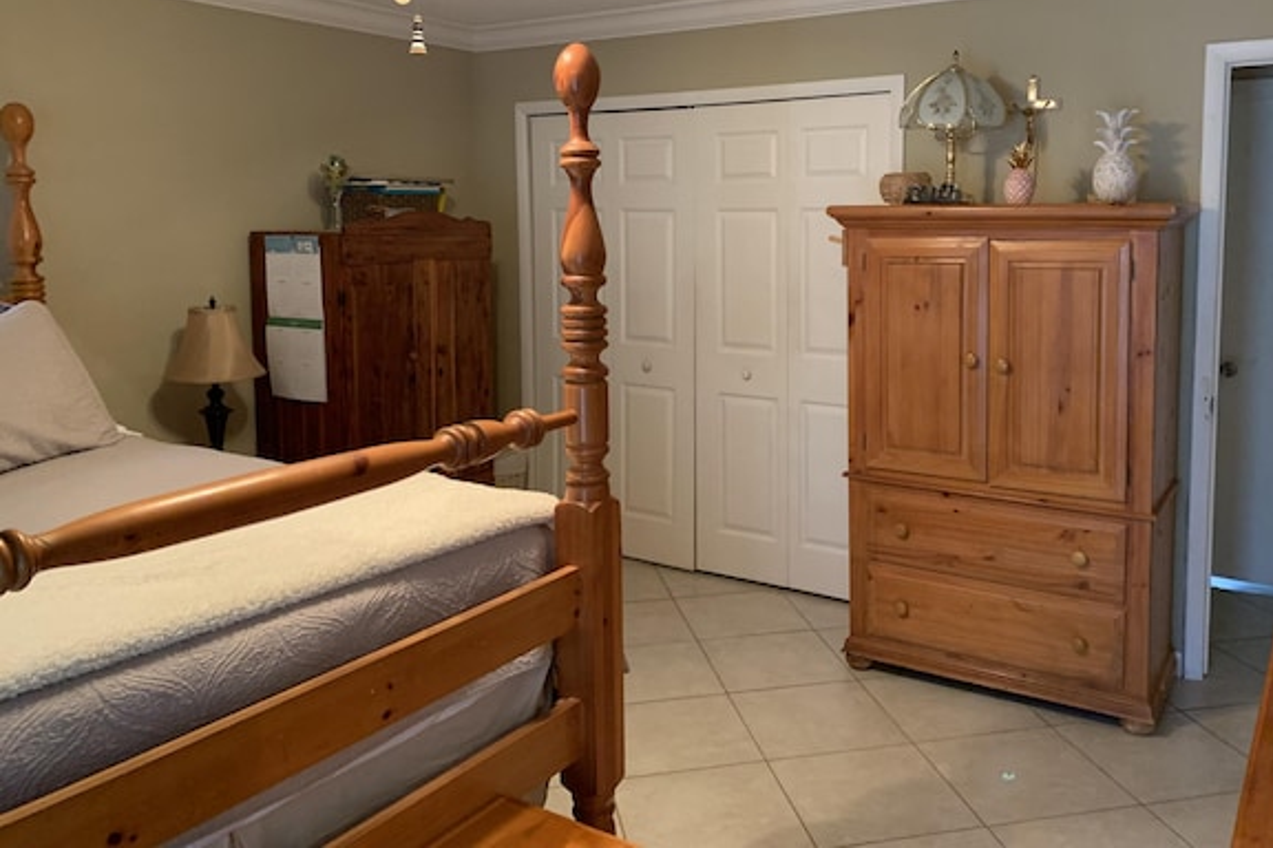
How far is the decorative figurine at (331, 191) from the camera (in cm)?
388.9
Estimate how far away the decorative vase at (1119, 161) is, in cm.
303.1
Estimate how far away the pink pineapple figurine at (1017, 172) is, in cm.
316.2
